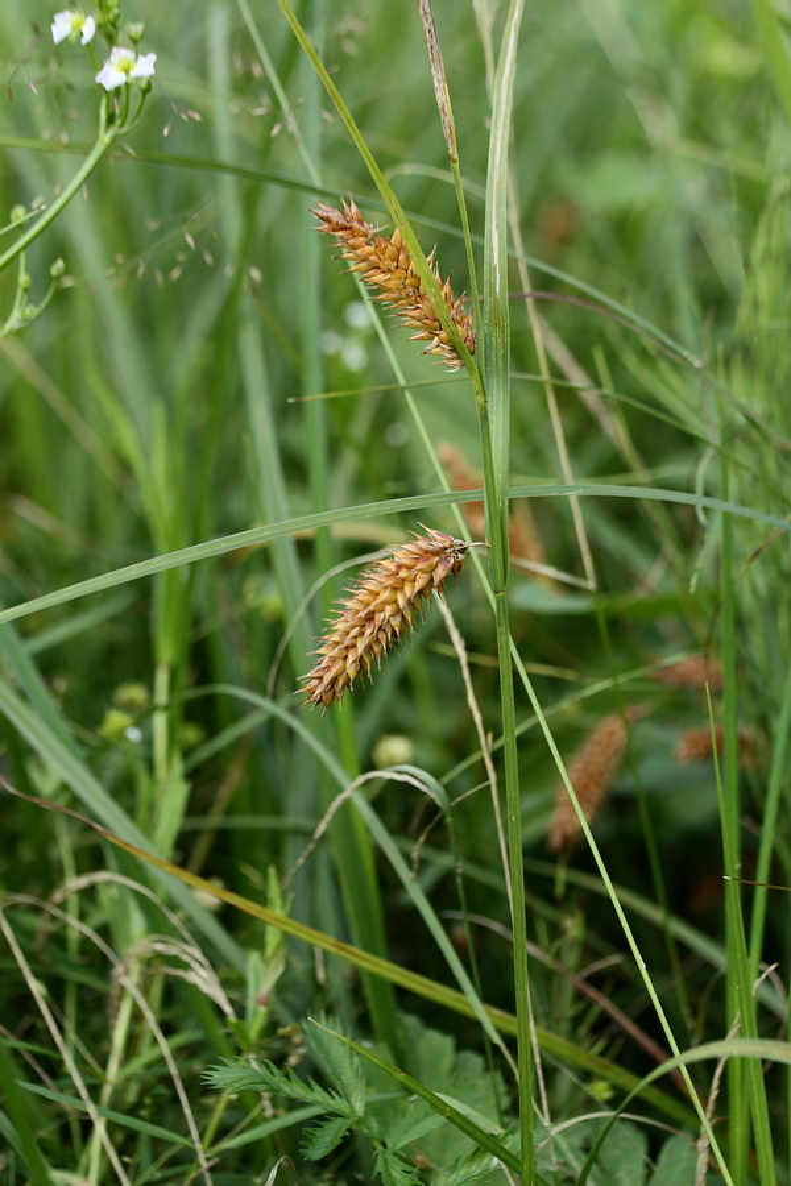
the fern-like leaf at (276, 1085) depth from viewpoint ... 349 mm
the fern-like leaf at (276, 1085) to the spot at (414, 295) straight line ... 166 mm
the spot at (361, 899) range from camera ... 454 mm
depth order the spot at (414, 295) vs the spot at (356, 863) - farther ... the spot at (356, 863)
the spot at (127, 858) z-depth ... 446 mm
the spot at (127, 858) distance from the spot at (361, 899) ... 64 mm
